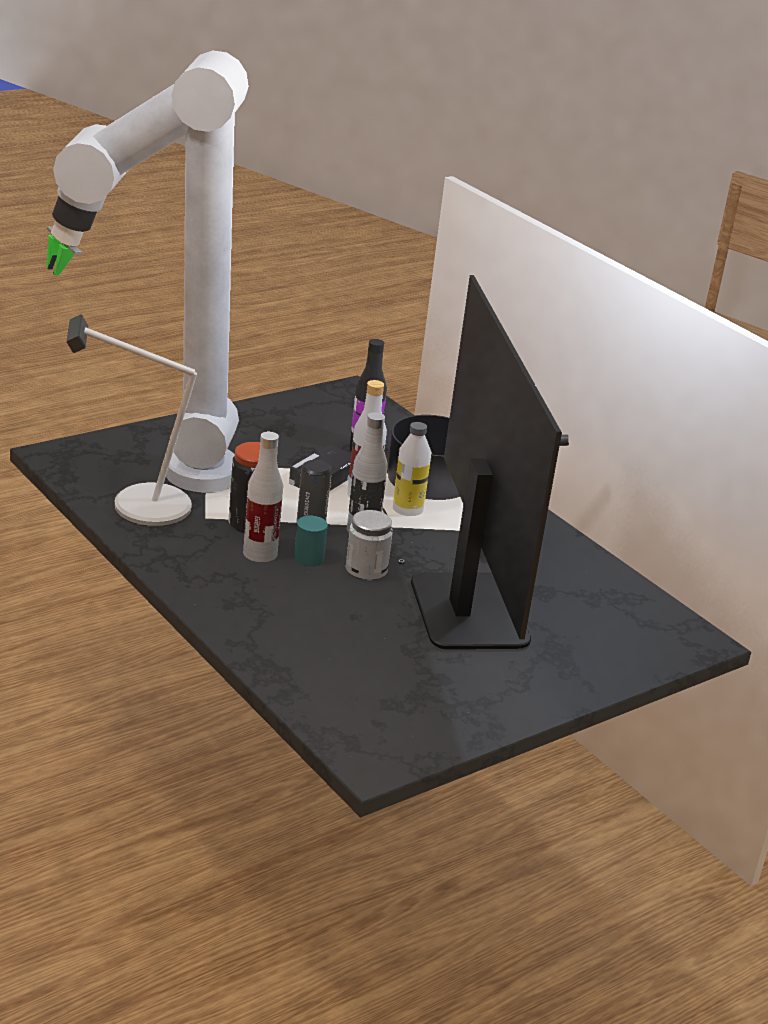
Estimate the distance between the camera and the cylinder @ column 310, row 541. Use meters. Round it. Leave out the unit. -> 2.8
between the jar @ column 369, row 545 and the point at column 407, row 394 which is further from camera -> point at column 407, row 394
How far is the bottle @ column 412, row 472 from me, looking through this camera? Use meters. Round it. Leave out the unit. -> 3.0
